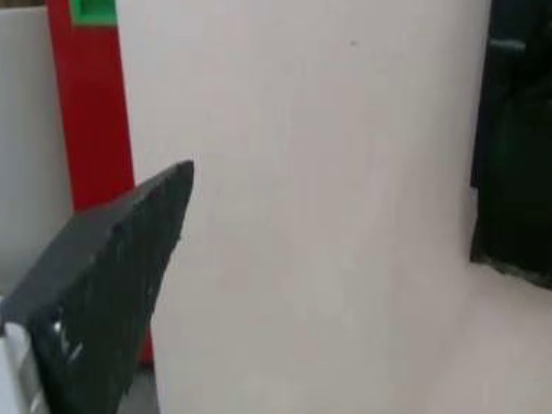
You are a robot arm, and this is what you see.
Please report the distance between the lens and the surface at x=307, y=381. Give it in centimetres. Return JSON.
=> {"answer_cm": 68.6}
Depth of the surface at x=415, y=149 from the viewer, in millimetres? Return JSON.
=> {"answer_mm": 553}
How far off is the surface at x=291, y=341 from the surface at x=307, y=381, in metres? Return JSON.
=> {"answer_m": 0.058}
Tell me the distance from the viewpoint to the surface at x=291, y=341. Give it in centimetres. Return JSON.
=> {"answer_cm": 66.6}
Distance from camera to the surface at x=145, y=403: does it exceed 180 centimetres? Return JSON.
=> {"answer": false}
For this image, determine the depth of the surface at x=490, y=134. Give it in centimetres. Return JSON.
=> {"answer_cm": 48.2}
